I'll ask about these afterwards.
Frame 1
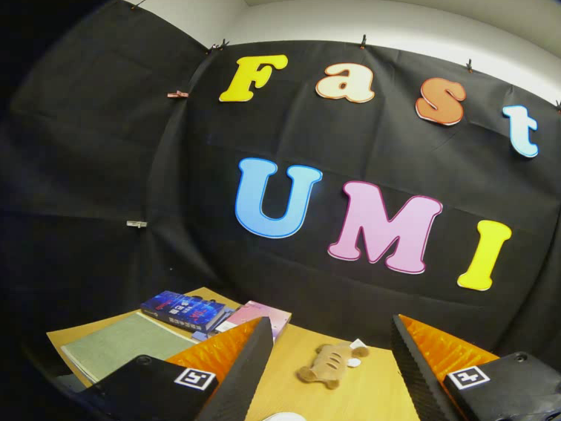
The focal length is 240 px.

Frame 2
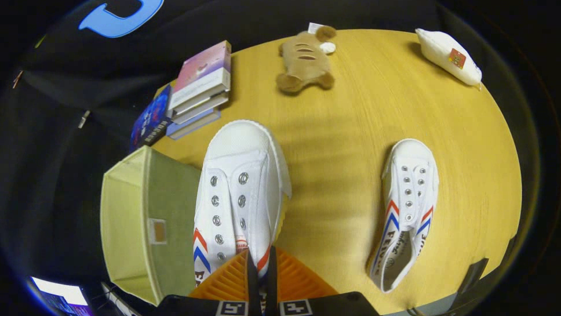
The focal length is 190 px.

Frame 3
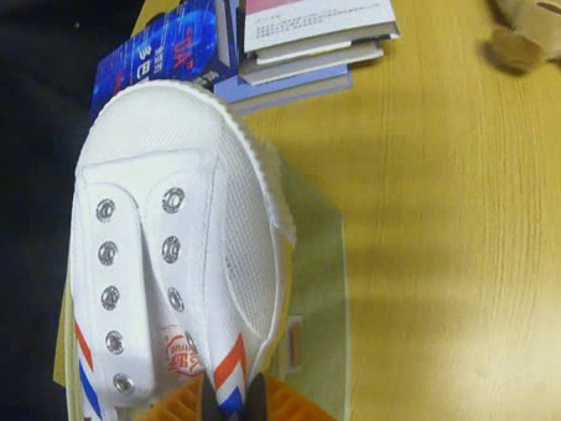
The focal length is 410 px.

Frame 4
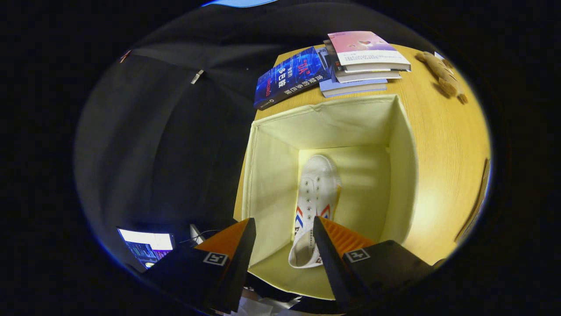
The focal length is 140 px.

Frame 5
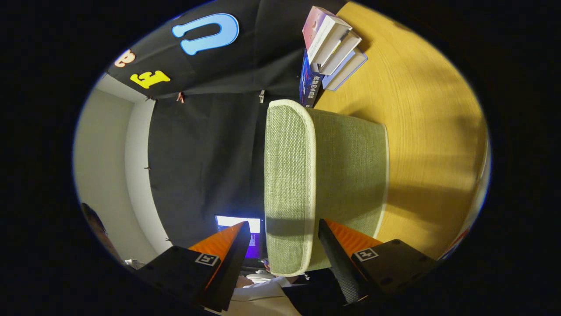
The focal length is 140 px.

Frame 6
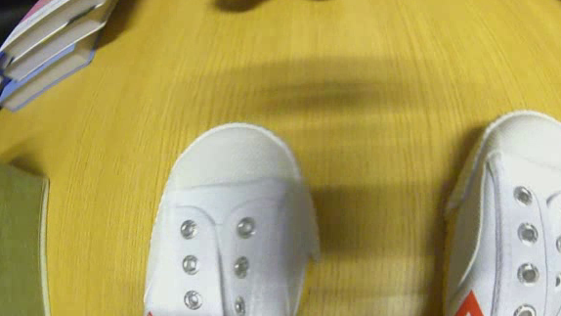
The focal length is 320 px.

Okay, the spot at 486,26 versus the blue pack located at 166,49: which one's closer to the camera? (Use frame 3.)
spot at 486,26

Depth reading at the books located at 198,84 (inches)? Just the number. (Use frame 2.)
15.4

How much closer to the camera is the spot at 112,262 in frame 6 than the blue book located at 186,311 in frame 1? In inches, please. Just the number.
20.3

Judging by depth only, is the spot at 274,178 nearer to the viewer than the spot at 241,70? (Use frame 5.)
Yes.

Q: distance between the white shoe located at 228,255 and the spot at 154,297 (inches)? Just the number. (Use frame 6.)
1.9

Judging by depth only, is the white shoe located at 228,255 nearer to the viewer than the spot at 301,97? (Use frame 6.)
Yes.

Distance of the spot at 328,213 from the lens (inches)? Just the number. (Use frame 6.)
6.9

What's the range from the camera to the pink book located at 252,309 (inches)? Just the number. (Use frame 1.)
30.1

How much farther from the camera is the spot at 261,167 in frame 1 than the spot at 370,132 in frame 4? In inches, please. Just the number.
32.2

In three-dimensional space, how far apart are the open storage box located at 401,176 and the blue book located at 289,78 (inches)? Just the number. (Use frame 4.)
15.4

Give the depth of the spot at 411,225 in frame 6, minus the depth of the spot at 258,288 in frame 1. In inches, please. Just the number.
-33.7

